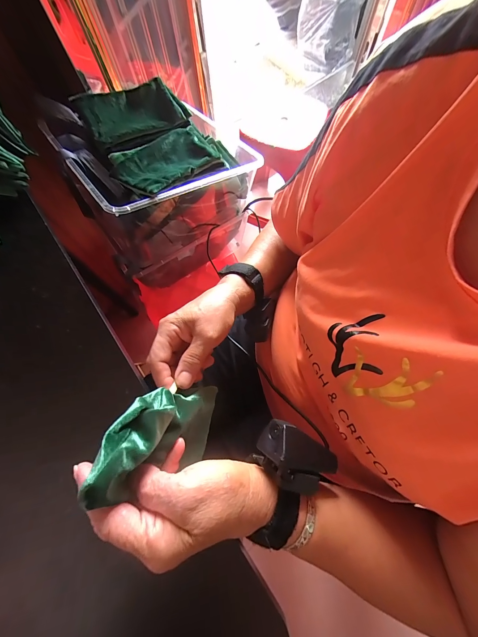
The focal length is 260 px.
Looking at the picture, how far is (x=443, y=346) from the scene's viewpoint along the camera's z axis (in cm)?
15.7

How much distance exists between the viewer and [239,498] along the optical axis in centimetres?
18.5

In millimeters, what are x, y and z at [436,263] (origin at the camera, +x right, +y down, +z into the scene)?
(129, -36, 172)

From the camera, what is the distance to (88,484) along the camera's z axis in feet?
0.512

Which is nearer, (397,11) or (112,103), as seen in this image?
(112,103)

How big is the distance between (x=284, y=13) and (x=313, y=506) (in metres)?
2.570

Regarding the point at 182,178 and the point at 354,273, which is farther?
the point at 182,178

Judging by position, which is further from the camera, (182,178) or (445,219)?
(182,178)

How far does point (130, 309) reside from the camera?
1.016m

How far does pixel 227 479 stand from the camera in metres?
0.185

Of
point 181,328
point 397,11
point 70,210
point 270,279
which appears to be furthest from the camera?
point 397,11

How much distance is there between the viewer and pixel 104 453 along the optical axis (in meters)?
0.168

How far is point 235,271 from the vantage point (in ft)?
1.080

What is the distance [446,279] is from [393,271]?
0.032 metres

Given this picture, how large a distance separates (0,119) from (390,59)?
475 millimetres

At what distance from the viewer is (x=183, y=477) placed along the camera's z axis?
0.180m

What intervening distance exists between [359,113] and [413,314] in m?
0.147

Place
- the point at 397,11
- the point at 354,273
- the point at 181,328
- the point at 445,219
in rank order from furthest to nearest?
the point at 397,11, the point at 181,328, the point at 354,273, the point at 445,219

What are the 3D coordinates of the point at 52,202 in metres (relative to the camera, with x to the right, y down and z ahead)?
(-0.483, -0.300, 0.676)

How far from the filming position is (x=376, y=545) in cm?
20.6

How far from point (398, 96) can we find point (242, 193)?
1.244ft

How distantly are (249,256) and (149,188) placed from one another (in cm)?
17.8

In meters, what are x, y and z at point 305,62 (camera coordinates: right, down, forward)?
(0.404, -1.555, 1.590)
